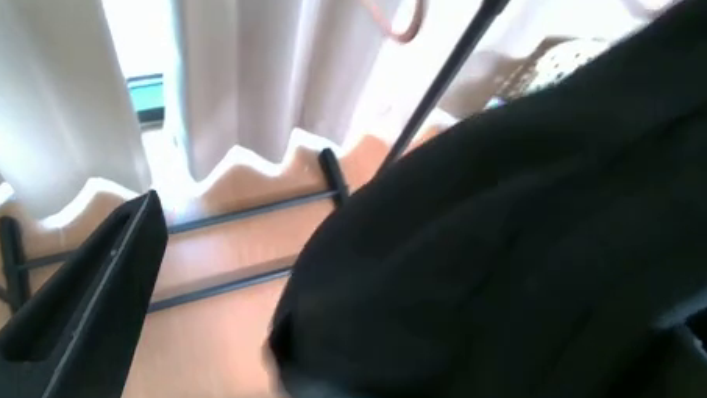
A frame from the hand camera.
Query: please estimate depth for the surface at 256,300
Measure in cm.
Result: 114.8
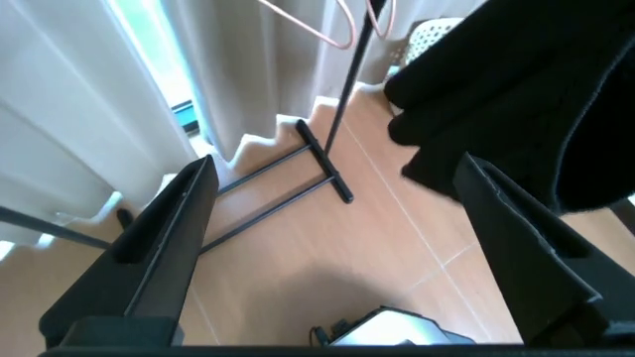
Query: please estimate depth for the surface at 43,89
Measure in cm.
Result: 62.1
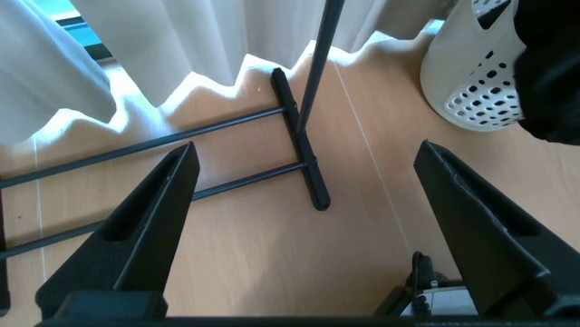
Query: please estimate depth for the surface at 497,23
Measure in cm.
Result: 55.5
